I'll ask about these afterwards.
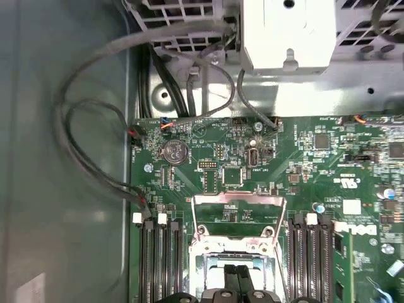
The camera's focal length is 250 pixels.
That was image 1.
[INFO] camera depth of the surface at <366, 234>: 19.9 cm
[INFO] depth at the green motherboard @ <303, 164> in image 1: 20.7 cm
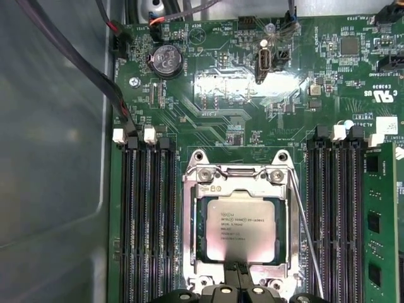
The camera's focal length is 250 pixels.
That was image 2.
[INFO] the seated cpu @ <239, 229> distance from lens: 15.8 cm
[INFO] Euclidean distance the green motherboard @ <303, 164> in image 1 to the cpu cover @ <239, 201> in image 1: 6.1 cm
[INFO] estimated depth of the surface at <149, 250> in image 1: 21.1 cm
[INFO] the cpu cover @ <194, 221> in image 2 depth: 16.7 cm
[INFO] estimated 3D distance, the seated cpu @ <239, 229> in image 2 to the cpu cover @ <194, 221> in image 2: 3.1 cm
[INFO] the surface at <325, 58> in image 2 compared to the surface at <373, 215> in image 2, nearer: The surface at <373, 215> in image 2
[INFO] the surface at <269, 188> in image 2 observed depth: 15.9 cm
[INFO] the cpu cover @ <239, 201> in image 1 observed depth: 21.0 cm
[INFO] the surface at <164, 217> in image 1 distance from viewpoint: 19.7 cm
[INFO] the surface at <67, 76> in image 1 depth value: 12.7 cm
